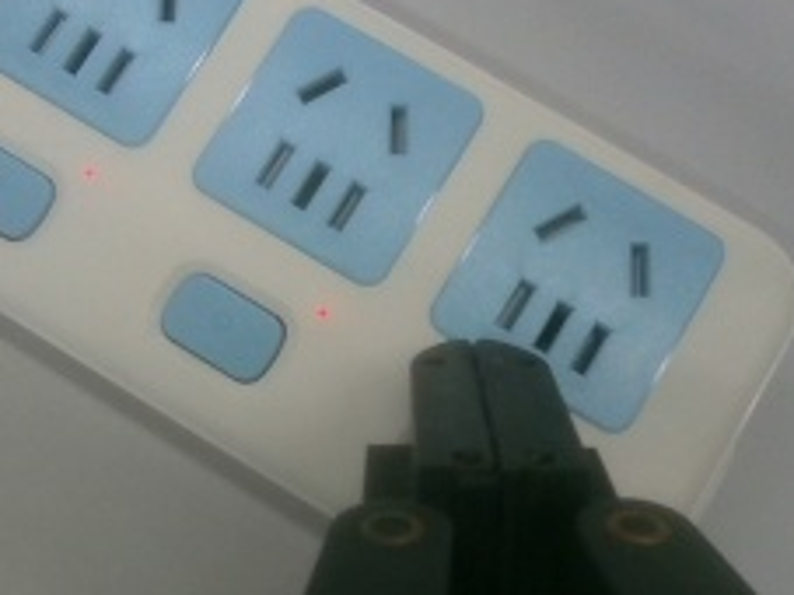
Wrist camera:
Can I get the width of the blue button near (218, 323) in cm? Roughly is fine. 1
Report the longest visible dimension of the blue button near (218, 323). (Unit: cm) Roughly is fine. 2
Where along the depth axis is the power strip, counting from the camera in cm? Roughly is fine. 12
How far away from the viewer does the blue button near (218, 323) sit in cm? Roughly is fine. 11
